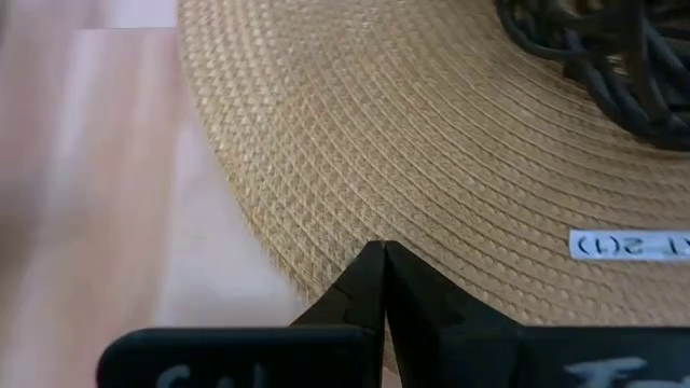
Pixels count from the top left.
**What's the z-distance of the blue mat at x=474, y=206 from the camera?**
Not in frame

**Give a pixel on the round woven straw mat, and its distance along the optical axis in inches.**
x=431, y=141, 4.6 inches

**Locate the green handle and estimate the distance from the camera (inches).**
Not visible

